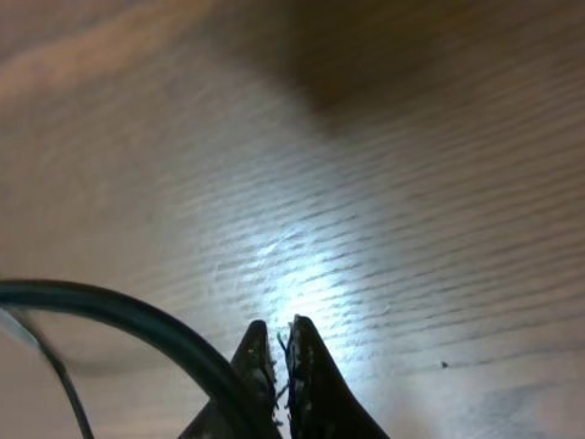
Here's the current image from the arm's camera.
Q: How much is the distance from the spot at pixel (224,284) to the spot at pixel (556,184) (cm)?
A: Estimated: 13.4 cm.
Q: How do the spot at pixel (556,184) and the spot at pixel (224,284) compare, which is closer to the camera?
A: The spot at pixel (556,184).
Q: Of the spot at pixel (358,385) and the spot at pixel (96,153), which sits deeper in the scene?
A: The spot at pixel (358,385) is farther.
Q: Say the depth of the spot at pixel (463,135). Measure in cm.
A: About 14.2 cm.
